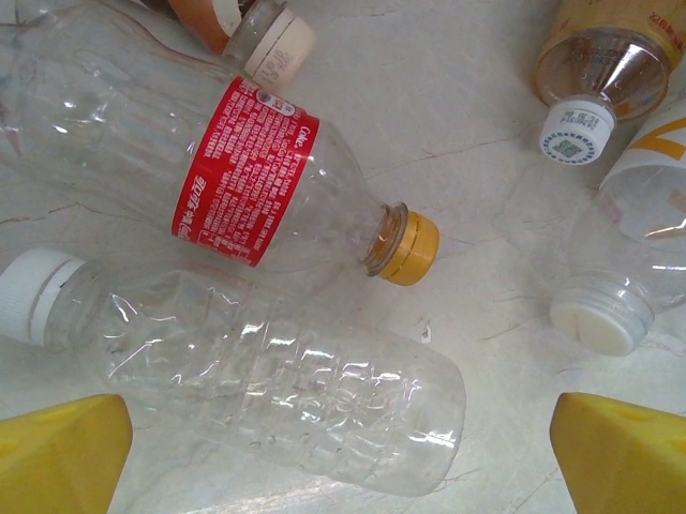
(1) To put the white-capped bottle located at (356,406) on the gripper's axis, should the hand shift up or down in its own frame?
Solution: down
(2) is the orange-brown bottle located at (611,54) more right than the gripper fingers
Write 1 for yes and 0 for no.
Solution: 1
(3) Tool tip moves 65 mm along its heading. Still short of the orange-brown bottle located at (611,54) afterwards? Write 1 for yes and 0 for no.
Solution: 1
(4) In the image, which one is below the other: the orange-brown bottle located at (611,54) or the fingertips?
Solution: the fingertips
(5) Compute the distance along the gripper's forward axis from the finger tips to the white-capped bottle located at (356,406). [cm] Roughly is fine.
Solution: roughly 3 cm
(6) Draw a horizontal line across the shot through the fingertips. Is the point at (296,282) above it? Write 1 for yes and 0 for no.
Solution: 1
